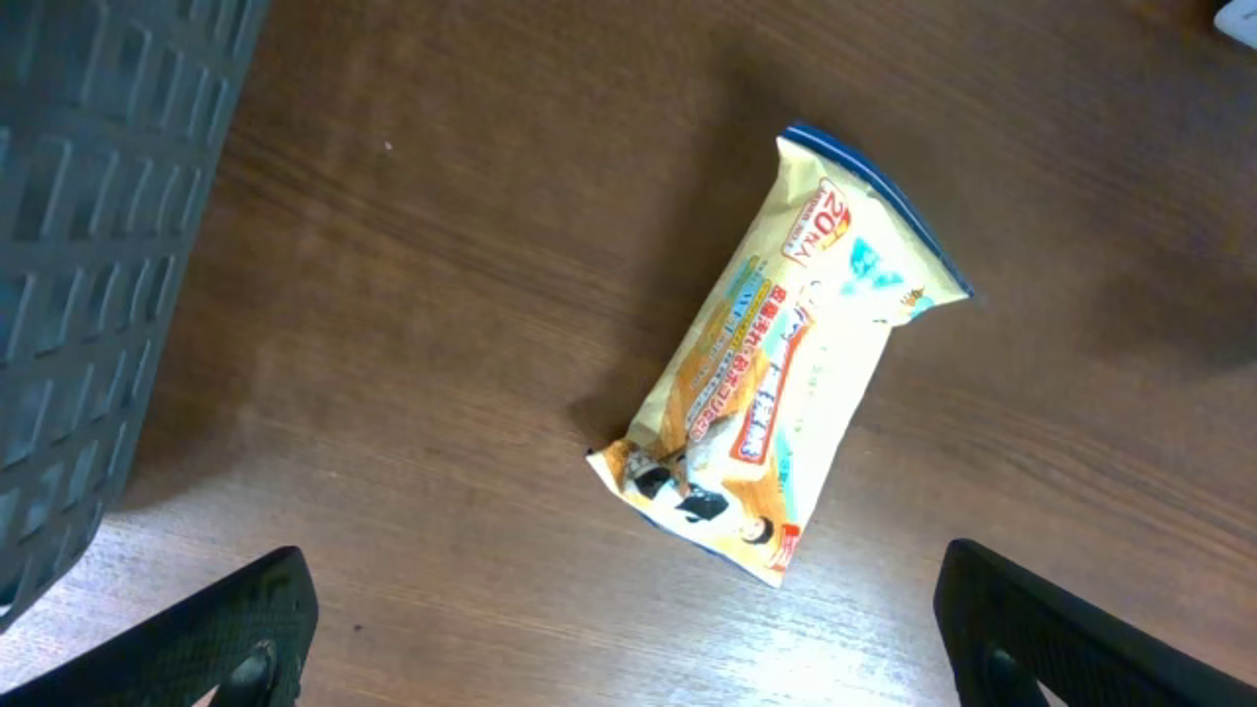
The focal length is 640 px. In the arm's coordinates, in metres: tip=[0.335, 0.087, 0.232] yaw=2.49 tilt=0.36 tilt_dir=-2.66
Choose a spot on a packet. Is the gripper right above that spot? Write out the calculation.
Packet: at (839, 268)
Where the gripper would land: (556, 356)
Error right in the picture ≈ 0.134 m
Error up in the picture ≈ 0.047 m
Picture right, in the arm's axes = (cos(yaw), sin(yaw)) = (cos(2.49), sin(2.49)) = (-0.795, 0.606)
Picture up, in the arm's axes = (-sin(yaw), cos(yaw)) = (-0.606, -0.795)
Move = error right · picture right + error up · picture up = 0.134 · (-0.795, 0.606) + 0.047 · (-0.606, -0.795) = (-0.135, 0.044) m
Target = tip + move = (0.335, 0.087) + (-0.135, 0.044) = (0.200, 0.131) m
Length of the move = √((-0.135)² + 0.044²) = 0.142 m
Lined up (within 0.02 m)? 0.142 ≥ 0.02, so no
